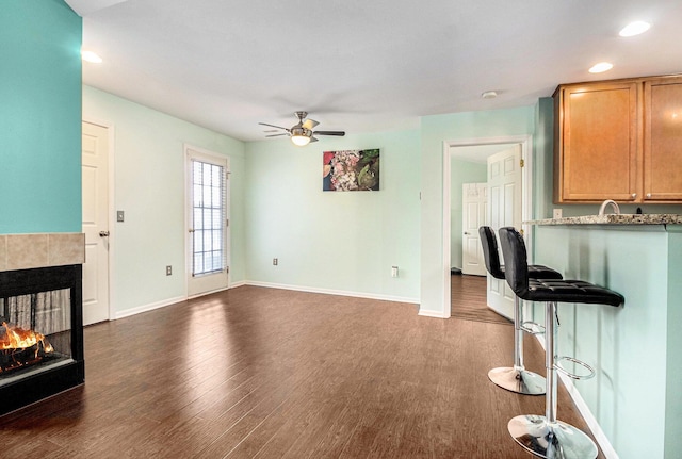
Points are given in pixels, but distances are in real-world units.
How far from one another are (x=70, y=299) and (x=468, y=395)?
2.65 metres

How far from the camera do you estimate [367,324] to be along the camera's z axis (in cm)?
357

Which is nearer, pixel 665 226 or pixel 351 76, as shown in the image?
pixel 665 226

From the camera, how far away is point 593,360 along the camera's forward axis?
5.75ft

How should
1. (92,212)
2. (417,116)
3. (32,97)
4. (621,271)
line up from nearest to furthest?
(621,271) → (32,97) → (92,212) → (417,116)

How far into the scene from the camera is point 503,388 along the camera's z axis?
219 centimetres

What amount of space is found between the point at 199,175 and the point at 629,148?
198 inches

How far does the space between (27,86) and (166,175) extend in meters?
2.43

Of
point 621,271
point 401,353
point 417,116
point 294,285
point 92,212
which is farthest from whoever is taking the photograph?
point 294,285

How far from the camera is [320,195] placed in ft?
17.0

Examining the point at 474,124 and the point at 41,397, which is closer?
the point at 41,397

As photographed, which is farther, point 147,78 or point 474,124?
point 474,124

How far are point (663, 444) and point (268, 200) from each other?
5.15m

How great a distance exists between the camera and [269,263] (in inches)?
220

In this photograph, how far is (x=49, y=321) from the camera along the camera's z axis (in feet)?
6.77

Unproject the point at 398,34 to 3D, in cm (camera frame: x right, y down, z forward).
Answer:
(40, -136, 230)

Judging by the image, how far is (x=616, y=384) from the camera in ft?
4.84

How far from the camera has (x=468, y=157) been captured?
669 cm

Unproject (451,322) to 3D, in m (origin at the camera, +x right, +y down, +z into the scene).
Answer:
(1.24, 1.04, 3.70)

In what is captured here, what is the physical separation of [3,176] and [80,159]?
443mm

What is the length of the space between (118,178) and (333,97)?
2.55m

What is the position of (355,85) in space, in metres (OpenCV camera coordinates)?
(0.14, -1.39, 3.19)

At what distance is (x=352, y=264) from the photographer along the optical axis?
16.4 ft
